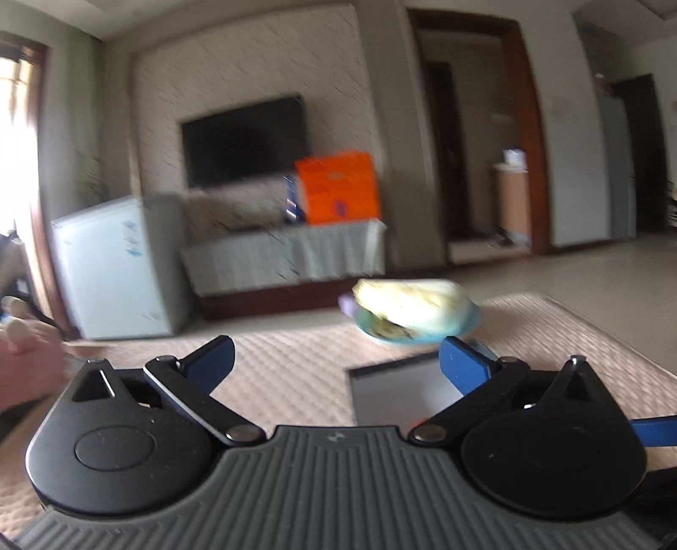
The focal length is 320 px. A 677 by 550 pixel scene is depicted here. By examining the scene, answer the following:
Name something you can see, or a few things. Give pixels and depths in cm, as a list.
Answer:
- white freezer [123, 271]: 159.1 cm
- box [402, 396]: 34.7 cm

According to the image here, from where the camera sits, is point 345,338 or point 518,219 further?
point 518,219

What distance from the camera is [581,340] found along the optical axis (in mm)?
360

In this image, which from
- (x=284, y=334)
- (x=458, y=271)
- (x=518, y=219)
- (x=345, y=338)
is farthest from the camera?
(x=518, y=219)

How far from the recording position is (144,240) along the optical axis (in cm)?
155.9

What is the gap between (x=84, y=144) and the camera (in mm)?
1790

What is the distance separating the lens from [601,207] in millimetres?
2149

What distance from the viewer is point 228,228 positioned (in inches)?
86.39

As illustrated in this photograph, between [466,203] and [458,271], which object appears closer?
[458,271]

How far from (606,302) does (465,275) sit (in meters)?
1.14

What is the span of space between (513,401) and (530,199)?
2843 mm

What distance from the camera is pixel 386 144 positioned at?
2046 mm

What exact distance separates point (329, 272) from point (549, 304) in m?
1.41

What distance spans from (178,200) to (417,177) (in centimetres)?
170.4

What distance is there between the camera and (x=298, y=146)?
6.544ft

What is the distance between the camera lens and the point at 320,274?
1.83 m

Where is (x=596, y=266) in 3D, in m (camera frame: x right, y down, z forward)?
(2.088, 0.012, 1.905)

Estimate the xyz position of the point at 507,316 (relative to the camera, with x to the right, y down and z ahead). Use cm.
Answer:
(30.3, 9.1, 50.0)
